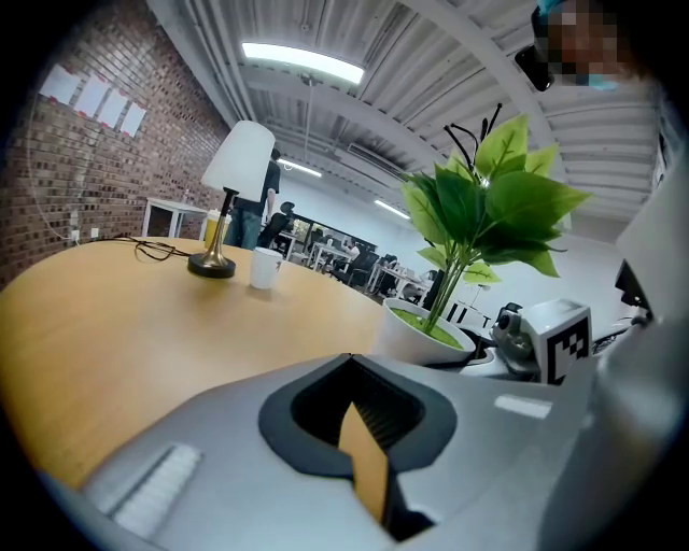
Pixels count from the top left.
How far does pixel x=427, y=217 lie from the point of view of this shot? -> Looks like 0.15 meters.
How far does pixel x=388, y=166 lie from the point of view of this shot? -> About 2.74 meters from the camera.
Work out how far pixel x=338, y=327 is from the camera's viewpoint. -> About 0.35 meters from the camera.
Pixel x=388, y=156 and pixel x=388, y=166: distance? -> About 0.29 meters, straight-line.
Work out how far pixel x=269, y=198 is from the camera's viewpoint. -> It's about 1.68 meters away.
Okay, pixel x=248, y=163 versus pixel x=354, y=128: which one's closer to the camera? -> It's pixel x=248, y=163.
